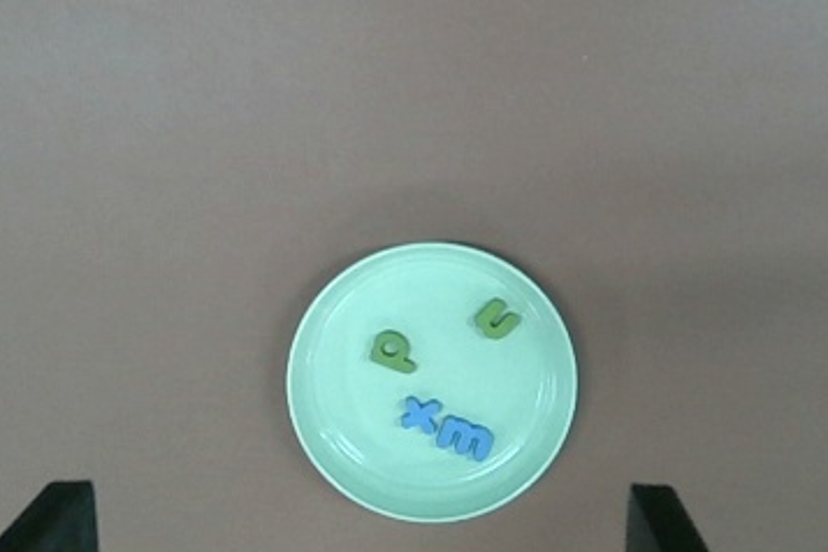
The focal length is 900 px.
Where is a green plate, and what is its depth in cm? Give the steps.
Location: (434, 358)
Edges: (288, 382), (576, 382)
Size in pixels = 576 - 288 = 288 px
Physical size ≈ 19.9 cm
Depth = focal length × physical size / size in pixels = 900 × 19.9 / 288 = 62.2 cm
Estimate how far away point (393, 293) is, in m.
0.633
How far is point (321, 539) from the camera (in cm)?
65.9
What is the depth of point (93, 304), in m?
0.640
